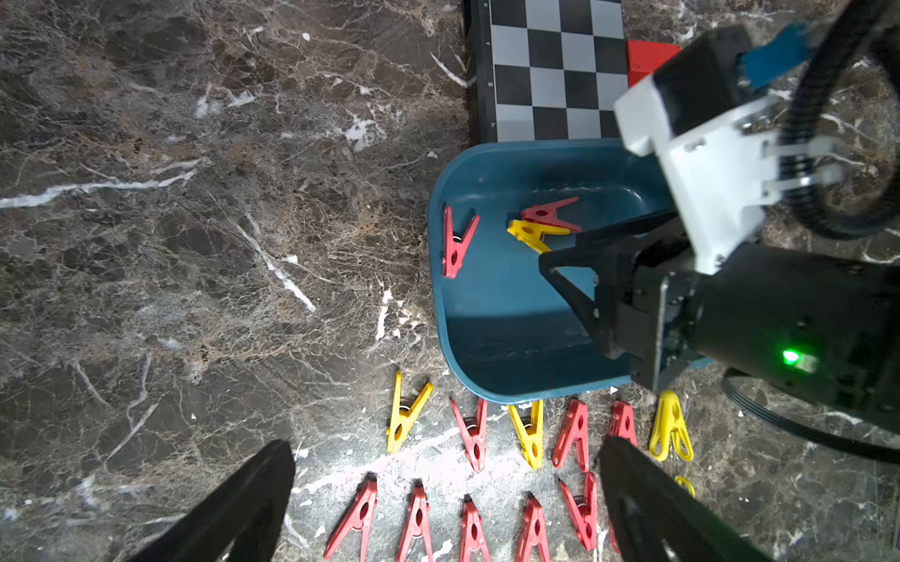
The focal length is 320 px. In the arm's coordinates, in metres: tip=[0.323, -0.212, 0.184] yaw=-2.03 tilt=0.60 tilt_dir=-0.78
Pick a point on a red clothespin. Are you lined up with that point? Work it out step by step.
Red clothespin: at (542, 213)
Spot straight below the gripper: (398, 360)
Gap right in the image ≈ 0.125 m
Gap up in the image ≈ 0.118 m
Image right, in the arm's axes = (cos(yaw), sin(yaw)) = (cos(-2.03), sin(-2.03)) = (-0.443, -0.896)
Image up, in the arm's axes = (-sin(yaw), cos(yaw)) = (0.896, -0.443)
Move = gap right · image right + gap up · image up = 0.125 · (-0.443, -0.896) + 0.118 · (0.896, -0.443) = (0.050, -0.164) m
Goal = tip + move = (0.323, -0.212) + (0.050, -0.164) = (0.373, -0.376) m
Distance to move = √(0.050² + (-0.164)²) = 0.171 m
Lined up (within 0.02 m)? 0.171 ≥ 0.02, so no
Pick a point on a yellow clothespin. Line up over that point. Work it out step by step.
Yellow clothespin: at (401, 420)
Spot straight below the gripper: (398, 360)
Gap right in the image ≈ 0.003 m
Gap up in the image ≈ -0.041 m
Image right, in the arm's axes = (cos(yaw), sin(yaw)) = (cos(-2.03), sin(-2.03)) = (-0.443, -0.896)
Image up, in the arm's axes = (-sin(yaw), cos(yaw)) = (0.896, -0.443)
Move = gap right · image right + gap up · image up = 0.003 · (-0.443, -0.896) + (-0.041) · (0.896, -0.443) = (-0.038, 0.015) m
Goal = tip + move = (0.323, -0.212) + (-0.038, 0.015) = (0.285, -0.197) m
Distance to move = √((-0.038)² + 0.015²) = 0.041 m
Lined up before the move (within 0.02 m)? 0.041 ≥ 0.02, so no
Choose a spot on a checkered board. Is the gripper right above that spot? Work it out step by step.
Checkered board: at (551, 61)
Spot straight below the gripper: (398, 360)
Gap right in the image ≈ 0.125 m
Gap up in the image ≈ 0.237 m
Image right, in the arm's axes = (cos(yaw), sin(yaw)) = (cos(-2.03), sin(-2.03)) = (-0.443, -0.896)
Image up, in the arm's axes = (-sin(yaw), cos(yaw)) = (0.896, -0.443)
Move = gap right · image right + gap up · image up = 0.125 · (-0.443, -0.896) + 0.237 · (0.896, -0.443) = (0.157, -0.217) m
Goal = tip + move = (0.323, -0.212) + (0.157, -0.217) = (0.480, -0.429) m
Distance to move = √(0.157² + (-0.217)²) = 0.268 m
Lined up (within 0.02 m)? 0.268 ≥ 0.02, so no
